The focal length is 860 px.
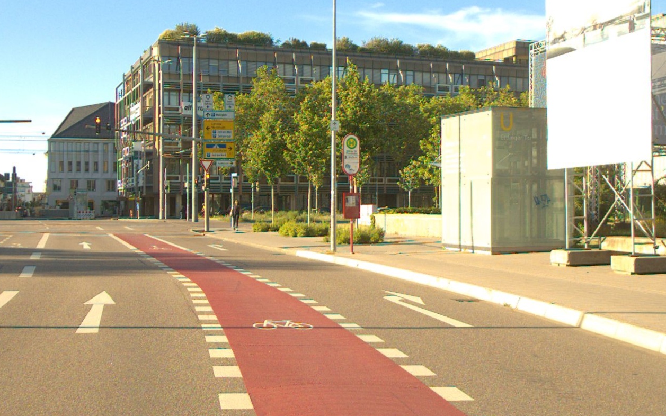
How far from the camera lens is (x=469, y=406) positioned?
6.81m

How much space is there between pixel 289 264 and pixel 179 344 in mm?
13638

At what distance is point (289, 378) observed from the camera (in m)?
7.59

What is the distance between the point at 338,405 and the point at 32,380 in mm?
2629

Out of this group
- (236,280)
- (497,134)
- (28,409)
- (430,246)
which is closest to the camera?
(28,409)

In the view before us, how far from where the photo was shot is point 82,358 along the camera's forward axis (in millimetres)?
8288

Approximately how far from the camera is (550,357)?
904cm

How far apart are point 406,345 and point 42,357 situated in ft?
12.8

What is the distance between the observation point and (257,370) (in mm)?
8011

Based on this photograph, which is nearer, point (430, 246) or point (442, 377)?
point (442, 377)

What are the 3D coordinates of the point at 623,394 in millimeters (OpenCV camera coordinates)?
(2452, 1500, 7347)

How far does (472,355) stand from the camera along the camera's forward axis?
9.03 meters

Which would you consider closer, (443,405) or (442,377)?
(443,405)

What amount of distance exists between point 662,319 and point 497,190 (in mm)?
15018

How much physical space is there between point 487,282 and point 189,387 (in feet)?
31.4

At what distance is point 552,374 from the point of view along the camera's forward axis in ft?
26.6

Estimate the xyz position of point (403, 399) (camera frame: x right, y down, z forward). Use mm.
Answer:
(558, 1457, 6839)

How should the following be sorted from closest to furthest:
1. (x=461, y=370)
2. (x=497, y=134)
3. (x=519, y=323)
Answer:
(x=461, y=370)
(x=519, y=323)
(x=497, y=134)

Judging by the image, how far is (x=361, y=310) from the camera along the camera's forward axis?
12.7 meters

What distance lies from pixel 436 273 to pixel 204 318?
741 centimetres

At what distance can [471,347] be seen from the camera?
9540mm

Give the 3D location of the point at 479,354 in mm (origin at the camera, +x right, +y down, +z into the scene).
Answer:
(1543, 1479, 9121)

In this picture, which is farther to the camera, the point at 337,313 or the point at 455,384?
the point at 337,313
